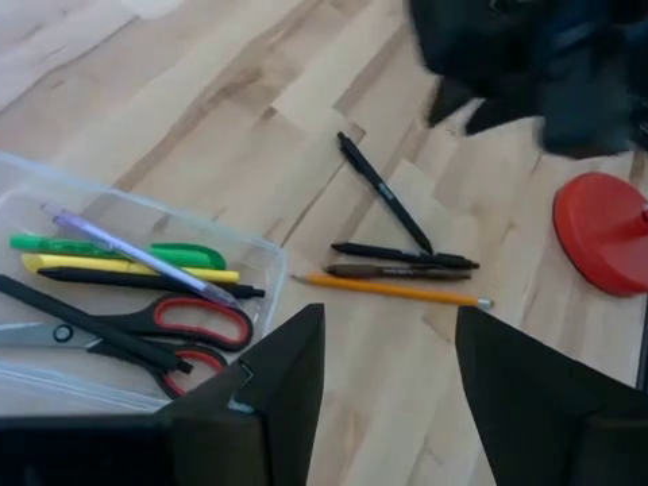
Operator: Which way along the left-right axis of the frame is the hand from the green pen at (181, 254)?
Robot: Right.
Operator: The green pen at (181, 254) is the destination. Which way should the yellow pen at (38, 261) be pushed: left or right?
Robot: Right.
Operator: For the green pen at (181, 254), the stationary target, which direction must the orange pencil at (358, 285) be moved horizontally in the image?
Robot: Left.
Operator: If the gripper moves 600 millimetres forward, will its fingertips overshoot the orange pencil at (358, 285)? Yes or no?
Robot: Yes.
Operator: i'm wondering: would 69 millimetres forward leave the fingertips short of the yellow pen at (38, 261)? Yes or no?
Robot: Yes.
